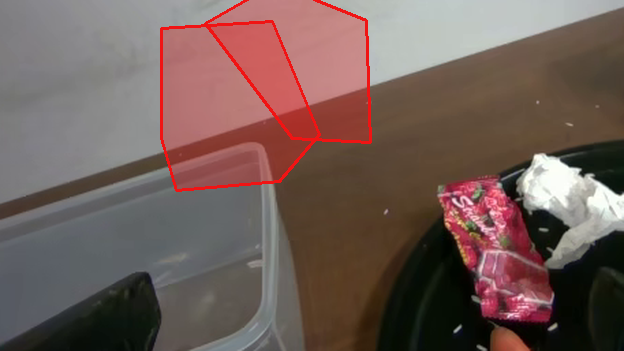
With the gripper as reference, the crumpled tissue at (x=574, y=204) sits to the right.
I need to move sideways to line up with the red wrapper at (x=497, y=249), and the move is 8.4 centimetres to the right.
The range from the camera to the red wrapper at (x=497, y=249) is 30.7 centimetres.
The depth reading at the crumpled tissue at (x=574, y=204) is 31.5 centimetres.
